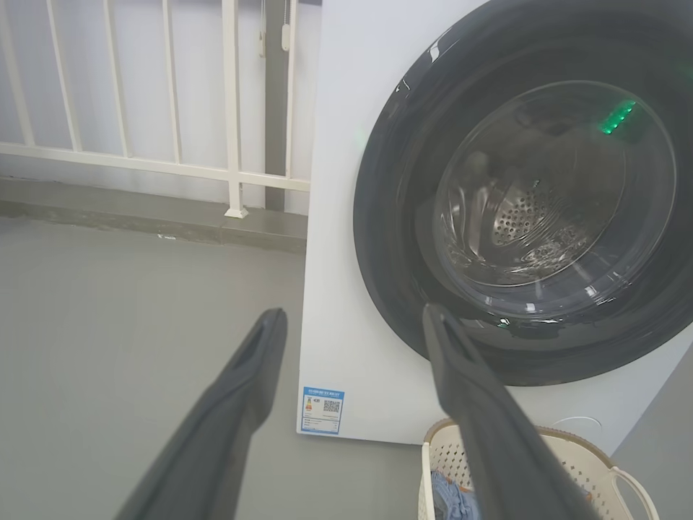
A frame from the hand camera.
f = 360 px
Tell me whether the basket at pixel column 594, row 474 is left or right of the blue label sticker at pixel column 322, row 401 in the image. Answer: Right
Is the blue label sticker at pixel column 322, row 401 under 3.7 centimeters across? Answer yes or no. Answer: No
